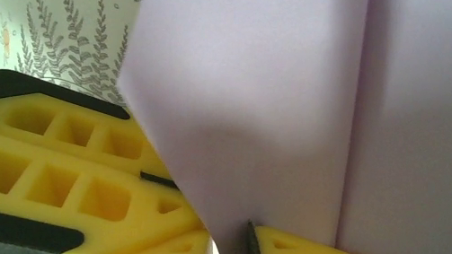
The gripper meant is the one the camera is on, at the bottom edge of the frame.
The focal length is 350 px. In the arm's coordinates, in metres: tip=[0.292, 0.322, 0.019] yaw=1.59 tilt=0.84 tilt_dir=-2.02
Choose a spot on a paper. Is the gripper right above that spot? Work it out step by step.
Paper: pixel (239, 74)
Going straight down, the gripper lands at: (233, 243)
Offset right in the picture ≈ 0.012 m
Offset up in the picture ≈ 0.045 m
Picture right, in the arm's axes = (cos(yaw), sin(yaw)) = (cos(1.59), sin(1.59)) = (-0.019, 1.000)
Picture up, in the arm's axes = (-sin(yaw), cos(yaw)) = (-1.000, -0.019)
Move = offset right · picture right + offset up · picture up = 0.012 · (-0.019, 1.000) + 0.045 · (-1.000, -0.019) = (-0.045, 0.011) m
Goal = tip + move = (0.292, 0.322) + (-0.045, 0.011) = (0.247, 0.333) m
Length of the move = √((-0.045)² + 0.011²) = 0.046 m
Lined up (within 0.02 m)? 0.046 ≥ 0.02, so no
